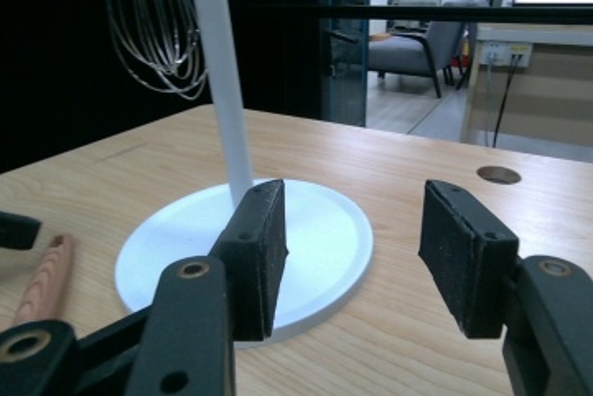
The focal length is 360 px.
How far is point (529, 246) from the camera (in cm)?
30.8
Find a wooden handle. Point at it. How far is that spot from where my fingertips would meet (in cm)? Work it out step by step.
Where the fingertips would meet: pixel (361, 218), depth ≈ 11.2 cm
Wooden handle: pixel (40, 304), depth ≈ 23.2 cm
Ahead = object depth - fingertip depth = 23.2 - 11.2 = 12.0 cm
Right of the fingertips ≈ -20.0 cm
Down from the fingertips ≈ 6.3 cm
Distance = sqrt(ahead^2 + right^2 + down^2) = sqrt(12.0^2 + (-20.0)^2 + 6.3^2) = 24.2 cm
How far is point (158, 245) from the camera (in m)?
0.300
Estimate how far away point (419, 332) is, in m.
0.232
